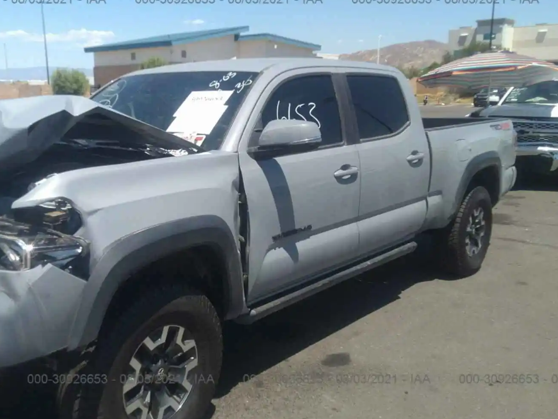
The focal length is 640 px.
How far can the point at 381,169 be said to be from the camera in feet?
15.5

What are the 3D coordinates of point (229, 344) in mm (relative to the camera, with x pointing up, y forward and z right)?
(-997, 4684, -371)

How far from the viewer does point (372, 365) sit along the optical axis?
14.4 ft

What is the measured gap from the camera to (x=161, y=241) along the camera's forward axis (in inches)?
116

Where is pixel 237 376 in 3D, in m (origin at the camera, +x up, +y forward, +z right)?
(-1.10, 4.18, -0.28)

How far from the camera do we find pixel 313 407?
3.80 m

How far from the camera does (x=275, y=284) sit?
3.86 metres

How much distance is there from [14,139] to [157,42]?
37.3 meters

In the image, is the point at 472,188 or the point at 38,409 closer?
the point at 38,409

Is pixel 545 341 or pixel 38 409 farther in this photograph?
pixel 545 341

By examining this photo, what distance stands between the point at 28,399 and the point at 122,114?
71.8 inches

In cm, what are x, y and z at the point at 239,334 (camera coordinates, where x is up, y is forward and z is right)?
(-97, 489, -30)

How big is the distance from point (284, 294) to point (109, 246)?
5.11 feet

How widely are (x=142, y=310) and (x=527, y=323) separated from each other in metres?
3.55

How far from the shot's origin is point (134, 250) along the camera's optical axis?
281 cm

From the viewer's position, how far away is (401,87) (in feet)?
17.5

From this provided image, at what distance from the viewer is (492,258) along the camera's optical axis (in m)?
7.07

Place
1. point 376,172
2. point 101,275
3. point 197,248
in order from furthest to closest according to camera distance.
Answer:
point 376,172 > point 197,248 > point 101,275

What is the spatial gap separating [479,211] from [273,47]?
1128 inches

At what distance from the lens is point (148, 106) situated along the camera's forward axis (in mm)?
4177

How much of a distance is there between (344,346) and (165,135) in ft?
7.14

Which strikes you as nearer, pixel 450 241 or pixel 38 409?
pixel 38 409

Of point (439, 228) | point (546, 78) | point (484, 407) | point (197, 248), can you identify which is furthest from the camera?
point (546, 78)
